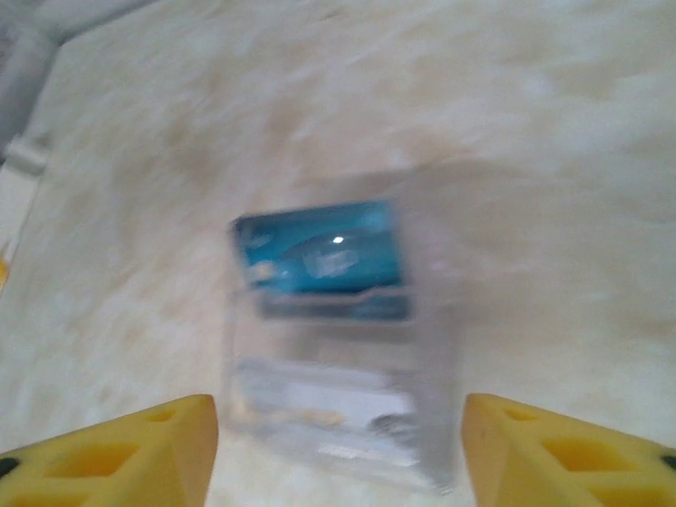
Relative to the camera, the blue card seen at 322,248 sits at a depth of 0.19m.
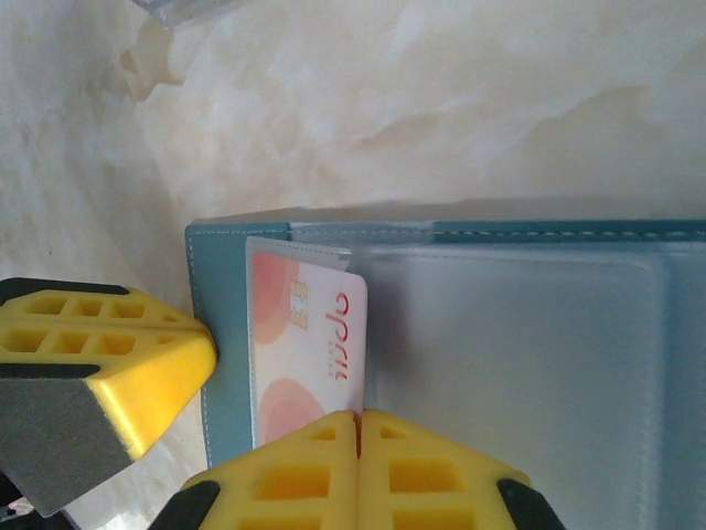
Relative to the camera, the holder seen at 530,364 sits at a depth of 0.08m.
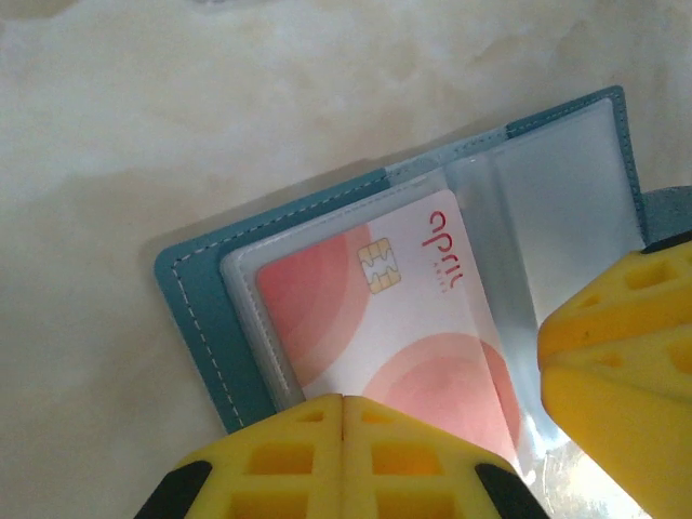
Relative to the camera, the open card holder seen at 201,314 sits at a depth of 0.09m.
